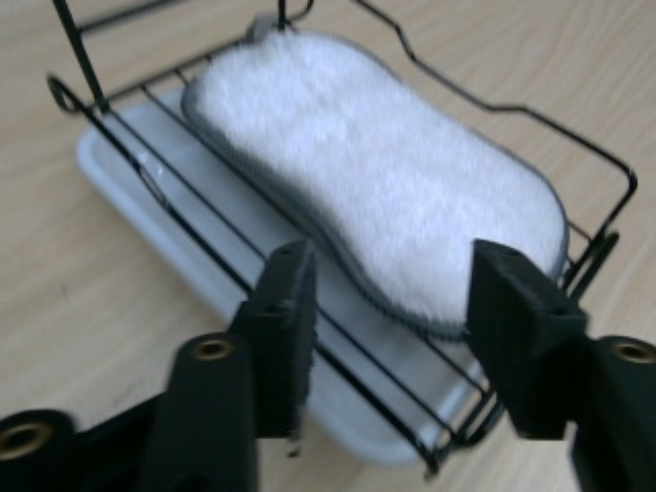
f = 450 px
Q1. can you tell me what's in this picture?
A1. a fuzzy white sponge with a grey edge sits in a black wire rack over a pale tray on a light wood surface, with black gripper fingers in front.

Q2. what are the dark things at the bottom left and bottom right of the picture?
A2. they're the black fingers of a gripper.

Q3. Distance of the spot at pixel (449,101) from the lens?
A3. about 10.8 in

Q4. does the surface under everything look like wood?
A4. yes, it has a light wood grain look.

Q5. Distance from camera to the sponge located at (382,162): does it exceed 4 in?
A5. yes

